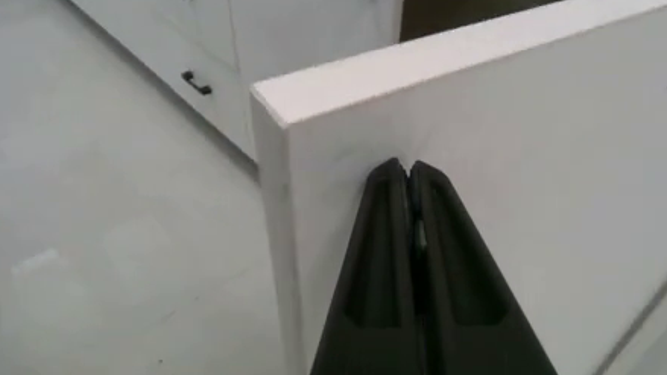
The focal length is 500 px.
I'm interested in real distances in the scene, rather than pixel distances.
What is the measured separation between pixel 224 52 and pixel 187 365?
0.606 meters

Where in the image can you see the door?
[619,144]

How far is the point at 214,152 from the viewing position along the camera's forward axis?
127.1 centimetres

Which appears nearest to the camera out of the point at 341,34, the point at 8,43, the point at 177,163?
the point at 341,34

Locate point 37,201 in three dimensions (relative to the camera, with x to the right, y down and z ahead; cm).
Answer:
(-65.6, 3.1, 115.0)

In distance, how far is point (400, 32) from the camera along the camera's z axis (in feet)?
2.075

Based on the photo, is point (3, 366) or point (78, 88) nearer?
point (3, 366)

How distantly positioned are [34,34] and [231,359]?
1417mm

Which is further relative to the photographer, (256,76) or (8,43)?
(8,43)

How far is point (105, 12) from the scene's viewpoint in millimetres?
1508

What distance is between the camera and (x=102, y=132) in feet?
4.366

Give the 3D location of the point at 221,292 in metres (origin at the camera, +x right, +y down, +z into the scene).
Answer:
(-0.214, 0.204, 0.971)

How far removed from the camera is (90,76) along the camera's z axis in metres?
1.523

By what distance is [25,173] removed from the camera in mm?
1216

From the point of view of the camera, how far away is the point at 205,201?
3.766 feet

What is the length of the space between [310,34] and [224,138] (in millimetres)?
598

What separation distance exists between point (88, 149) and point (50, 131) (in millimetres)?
143

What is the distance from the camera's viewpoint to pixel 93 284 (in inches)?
38.82
